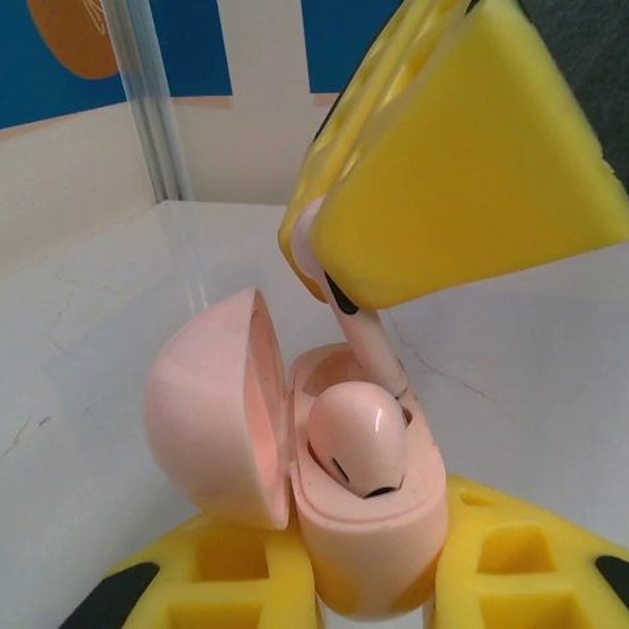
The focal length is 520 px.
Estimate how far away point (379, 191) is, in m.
0.07
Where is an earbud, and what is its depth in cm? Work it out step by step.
Location: (355, 422)
Edges: (357, 381), (357, 495)
Apparent size = 495 − 381 = 114 px
Real size ≈ 1.5 cm
Depth = focal length × real size ÷ apparent size = 520 × 1.5 ÷ 114 = 6.8 cm
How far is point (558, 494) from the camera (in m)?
0.24
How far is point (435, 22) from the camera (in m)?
0.08
